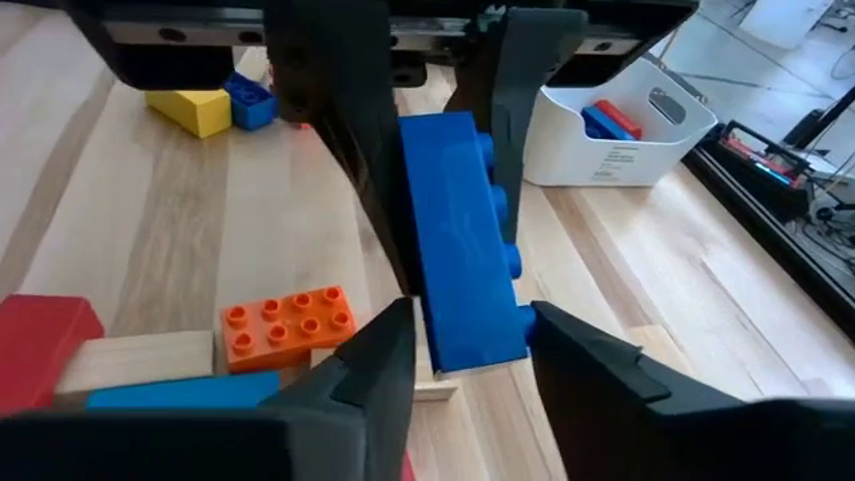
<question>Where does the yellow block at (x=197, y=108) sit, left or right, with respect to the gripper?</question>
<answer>Left</answer>
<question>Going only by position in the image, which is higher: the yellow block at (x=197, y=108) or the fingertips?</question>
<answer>The yellow block at (x=197, y=108)</answer>
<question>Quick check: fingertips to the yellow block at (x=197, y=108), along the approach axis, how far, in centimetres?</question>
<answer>23 cm</answer>
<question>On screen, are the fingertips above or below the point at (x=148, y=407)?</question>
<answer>Above</answer>
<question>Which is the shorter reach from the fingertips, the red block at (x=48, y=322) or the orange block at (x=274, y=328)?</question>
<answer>The orange block</answer>
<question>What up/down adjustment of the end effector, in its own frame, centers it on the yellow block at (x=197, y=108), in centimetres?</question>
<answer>Up 4 cm</answer>
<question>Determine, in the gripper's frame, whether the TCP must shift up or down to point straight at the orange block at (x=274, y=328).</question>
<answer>Down</answer>
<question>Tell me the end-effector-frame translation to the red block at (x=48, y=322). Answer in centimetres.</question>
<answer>Left 17 cm, down 4 cm and forward 6 cm</answer>
